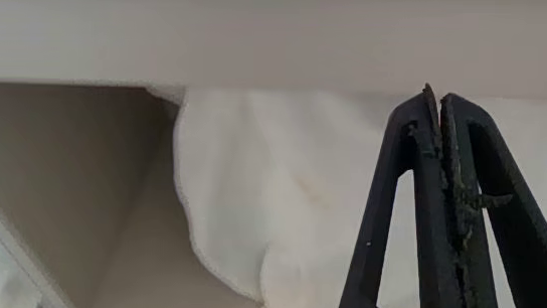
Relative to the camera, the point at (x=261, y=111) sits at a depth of 0.626 m.
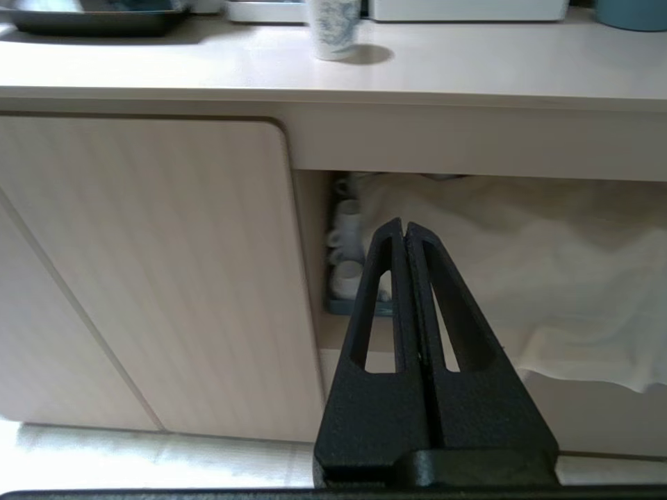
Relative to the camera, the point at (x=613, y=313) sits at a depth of 0.754 m.
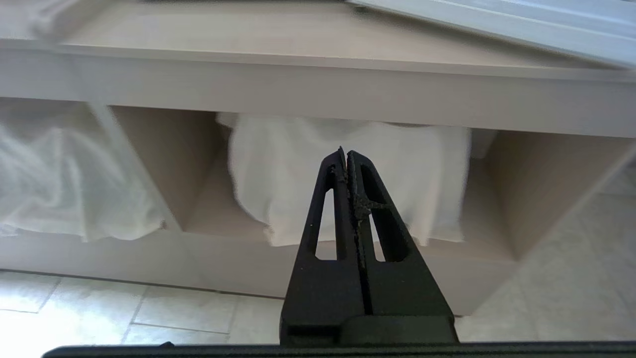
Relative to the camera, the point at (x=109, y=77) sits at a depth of 0.471 m.
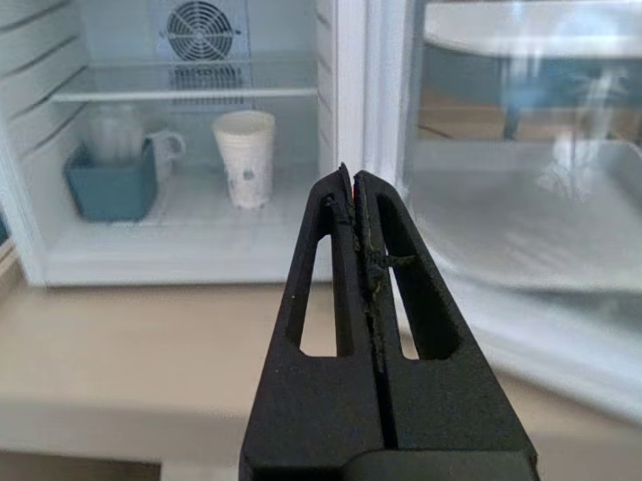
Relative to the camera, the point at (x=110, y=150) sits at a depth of 0.625 m.
